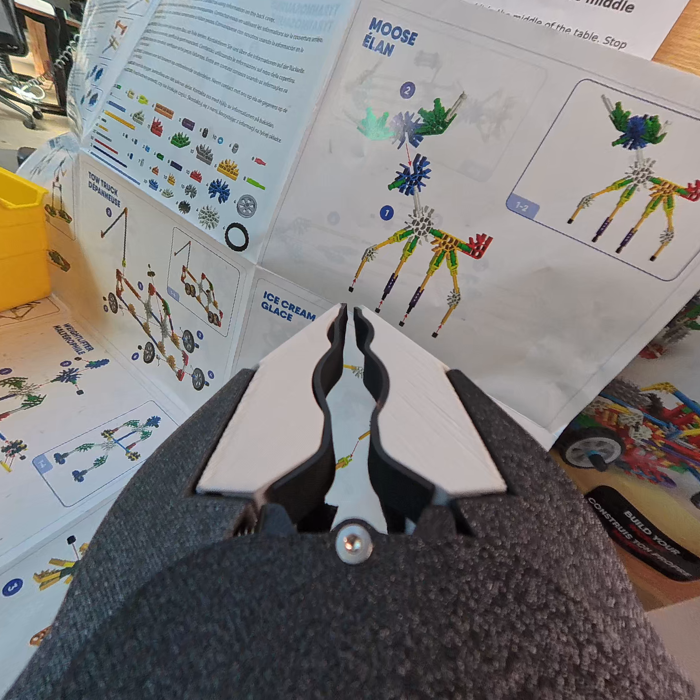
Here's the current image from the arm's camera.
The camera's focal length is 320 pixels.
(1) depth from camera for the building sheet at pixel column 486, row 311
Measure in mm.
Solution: Close to 151 mm.
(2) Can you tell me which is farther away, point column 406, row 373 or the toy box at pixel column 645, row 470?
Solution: The toy box at pixel column 645, row 470 lies farther out.
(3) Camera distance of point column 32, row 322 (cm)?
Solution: About 27.9 cm.
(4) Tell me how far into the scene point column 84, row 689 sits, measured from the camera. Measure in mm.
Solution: Its depth is about 40 mm.
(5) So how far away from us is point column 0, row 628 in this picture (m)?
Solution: Close to 0.149 m.
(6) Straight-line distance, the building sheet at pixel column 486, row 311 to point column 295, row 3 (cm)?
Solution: Looks like 19.0 cm.
